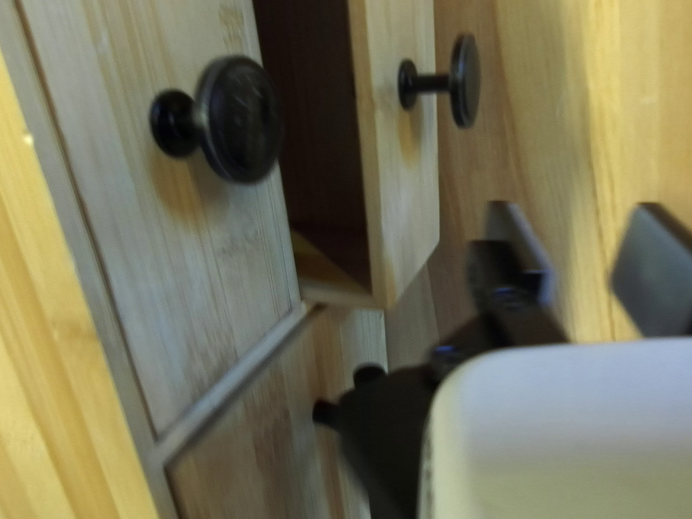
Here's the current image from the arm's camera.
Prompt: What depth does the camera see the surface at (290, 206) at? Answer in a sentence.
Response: In this image, the depth of the surface at (290, 206) is roughly 26.2 cm.

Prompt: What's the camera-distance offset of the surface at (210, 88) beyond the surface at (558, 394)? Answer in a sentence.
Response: Compared with the surface at (558, 394), the surface at (210, 88) is farther from the lens by 4.2 cm.

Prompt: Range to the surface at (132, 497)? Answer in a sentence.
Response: The surface at (132, 497) has a depth from the camera of 13.9 cm.

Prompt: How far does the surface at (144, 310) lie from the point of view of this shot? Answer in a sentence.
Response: In this image, the depth of the surface at (144, 310) is roughly 12.9 cm.

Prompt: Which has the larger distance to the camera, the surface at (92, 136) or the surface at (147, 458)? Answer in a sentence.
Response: Of the surface at (92, 136) and the surface at (147, 458), the camera is farther from the surface at (147, 458).

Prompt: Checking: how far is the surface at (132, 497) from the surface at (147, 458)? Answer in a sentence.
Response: The surface at (132, 497) and the surface at (147, 458) are 1.5 cm apart.

